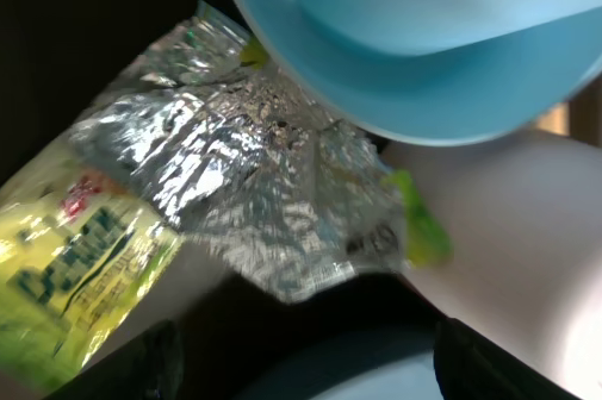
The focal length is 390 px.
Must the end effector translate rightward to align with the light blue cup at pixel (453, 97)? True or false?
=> true
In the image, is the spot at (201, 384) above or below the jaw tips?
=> below
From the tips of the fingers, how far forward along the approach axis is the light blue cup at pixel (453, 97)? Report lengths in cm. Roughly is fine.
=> 4 cm
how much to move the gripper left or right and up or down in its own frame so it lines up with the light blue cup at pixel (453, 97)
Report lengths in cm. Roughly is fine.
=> right 4 cm, up 5 cm
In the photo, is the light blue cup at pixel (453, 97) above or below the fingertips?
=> above
